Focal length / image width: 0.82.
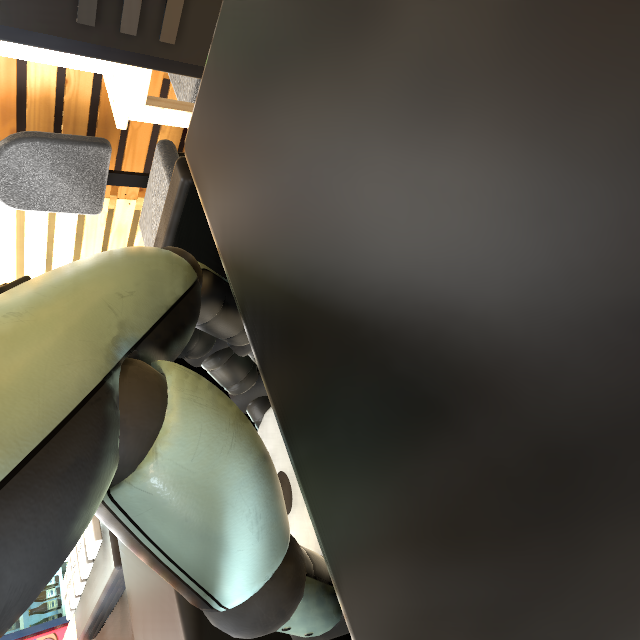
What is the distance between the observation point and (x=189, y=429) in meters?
0.087

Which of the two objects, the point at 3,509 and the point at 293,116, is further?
the point at 293,116

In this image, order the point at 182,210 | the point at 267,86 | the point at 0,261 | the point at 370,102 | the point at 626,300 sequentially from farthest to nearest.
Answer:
1. the point at 0,261
2. the point at 182,210
3. the point at 267,86
4. the point at 370,102
5. the point at 626,300

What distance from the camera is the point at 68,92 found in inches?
74.18

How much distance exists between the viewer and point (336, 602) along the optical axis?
12.3 centimetres

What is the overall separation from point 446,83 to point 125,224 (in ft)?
8.592

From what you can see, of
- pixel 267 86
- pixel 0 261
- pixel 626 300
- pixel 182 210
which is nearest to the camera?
pixel 626 300

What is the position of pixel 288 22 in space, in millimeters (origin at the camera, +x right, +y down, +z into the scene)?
(-6, -54, 96)

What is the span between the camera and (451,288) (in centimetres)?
6.6

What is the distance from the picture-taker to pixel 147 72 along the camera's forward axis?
2.952ft

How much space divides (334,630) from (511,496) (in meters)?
0.089

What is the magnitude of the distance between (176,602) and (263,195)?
0.146m

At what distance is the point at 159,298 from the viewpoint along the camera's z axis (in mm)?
106

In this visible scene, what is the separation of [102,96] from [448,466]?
2.203 metres

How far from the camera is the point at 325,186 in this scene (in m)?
0.089

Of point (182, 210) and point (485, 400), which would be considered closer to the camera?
point (485, 400)

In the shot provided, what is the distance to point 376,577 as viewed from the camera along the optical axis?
0.083m

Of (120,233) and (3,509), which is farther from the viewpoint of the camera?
(120,233)

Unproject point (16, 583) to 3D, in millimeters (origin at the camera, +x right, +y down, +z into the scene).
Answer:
(-35, 30, 61)

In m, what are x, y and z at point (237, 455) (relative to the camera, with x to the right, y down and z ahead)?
(-0.014, 0.024, 0.092)

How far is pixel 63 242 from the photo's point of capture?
2.438 m

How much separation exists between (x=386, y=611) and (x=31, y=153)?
200.9cm

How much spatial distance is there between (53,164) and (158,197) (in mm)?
353
